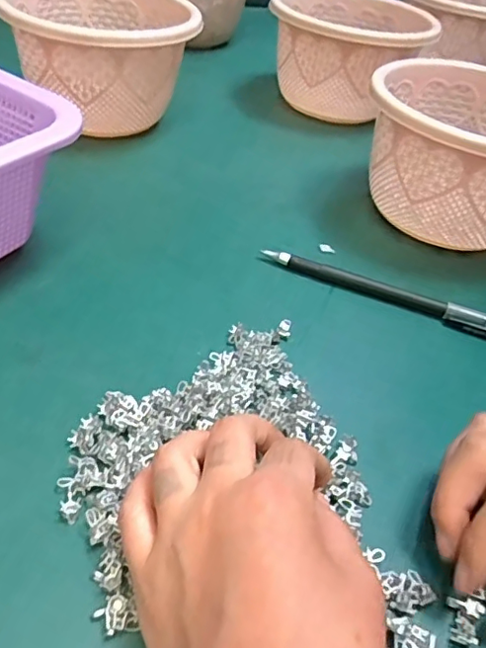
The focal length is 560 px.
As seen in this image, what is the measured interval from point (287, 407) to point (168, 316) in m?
0.09

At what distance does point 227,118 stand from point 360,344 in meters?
0.28

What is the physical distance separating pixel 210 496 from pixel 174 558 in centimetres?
2.1

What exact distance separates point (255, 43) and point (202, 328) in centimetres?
49.2

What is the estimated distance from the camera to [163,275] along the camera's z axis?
1.084 feet

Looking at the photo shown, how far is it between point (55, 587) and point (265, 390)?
0.12 metres

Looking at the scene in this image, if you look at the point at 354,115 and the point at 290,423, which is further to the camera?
the point at 354,115

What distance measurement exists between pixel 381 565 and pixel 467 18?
1.858ft

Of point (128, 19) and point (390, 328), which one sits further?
point (128, 19)

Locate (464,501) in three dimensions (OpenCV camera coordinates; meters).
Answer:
(0.081, 0.065, 0.214)

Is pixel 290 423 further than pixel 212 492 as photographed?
Yes

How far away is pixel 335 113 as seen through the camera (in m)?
0.52

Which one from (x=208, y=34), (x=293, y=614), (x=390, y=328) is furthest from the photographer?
(x=208, y=34)

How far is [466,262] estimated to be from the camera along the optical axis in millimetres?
392

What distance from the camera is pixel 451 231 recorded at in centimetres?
37.6

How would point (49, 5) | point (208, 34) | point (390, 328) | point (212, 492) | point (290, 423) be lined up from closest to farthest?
point (212, 492)
point (290, 423)
point (390, 328)
point (49, 5)
point (208, 34)

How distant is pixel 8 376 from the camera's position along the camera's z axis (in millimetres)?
251

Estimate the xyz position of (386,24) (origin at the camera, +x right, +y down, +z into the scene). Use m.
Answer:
(0.139, -0.292, 0.558)

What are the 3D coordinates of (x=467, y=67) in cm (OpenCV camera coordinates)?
(16.2, -18.6, 41.9)

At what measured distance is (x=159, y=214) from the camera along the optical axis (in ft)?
1.22

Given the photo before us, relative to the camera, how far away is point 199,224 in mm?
376

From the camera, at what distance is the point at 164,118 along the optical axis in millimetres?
459

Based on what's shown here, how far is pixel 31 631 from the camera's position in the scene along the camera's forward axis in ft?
0.60
